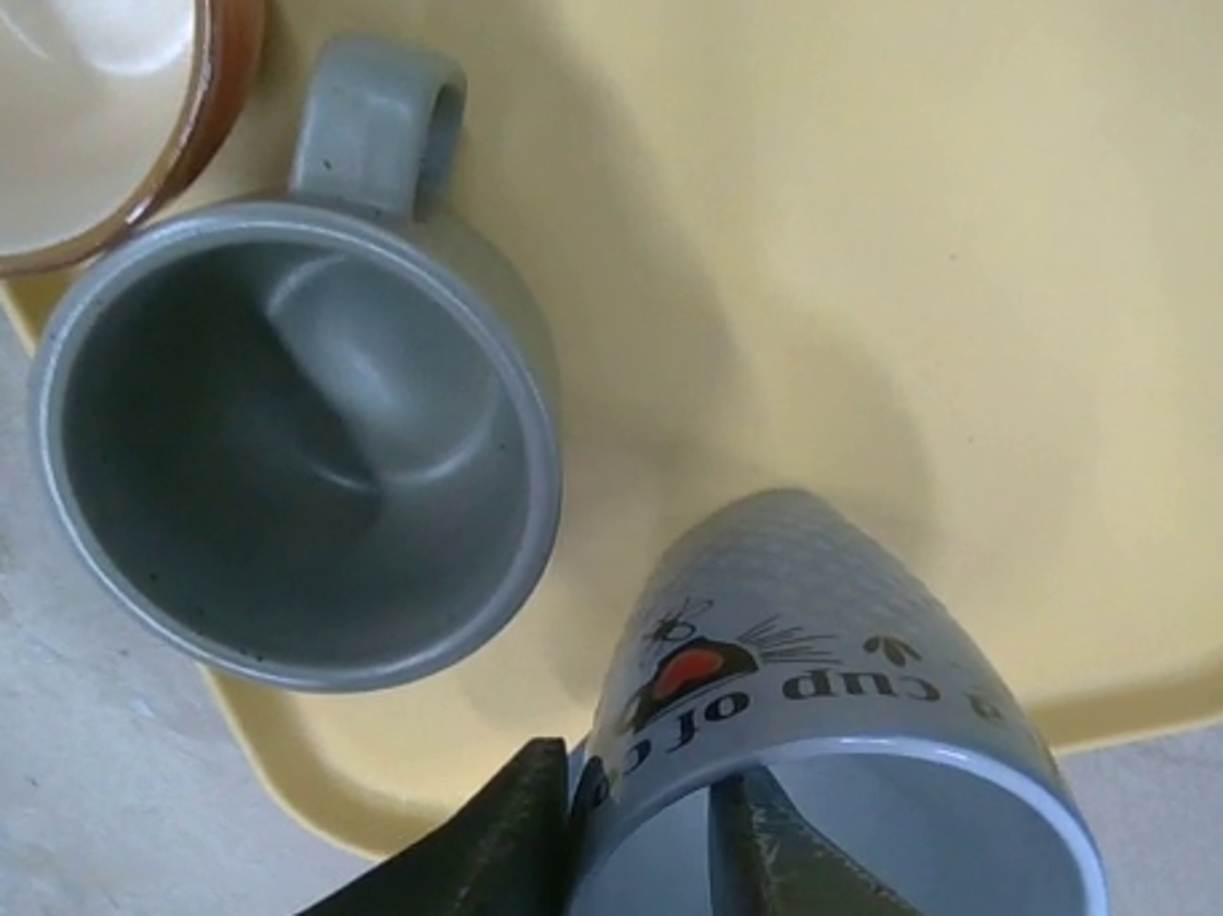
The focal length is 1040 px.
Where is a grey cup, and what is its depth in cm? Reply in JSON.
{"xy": [295, 396], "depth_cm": 17.3}
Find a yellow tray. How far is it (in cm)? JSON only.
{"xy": [1008, 247], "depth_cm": 17.5}
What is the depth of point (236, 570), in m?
0.154
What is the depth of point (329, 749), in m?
0.219
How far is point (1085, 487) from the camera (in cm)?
19.7
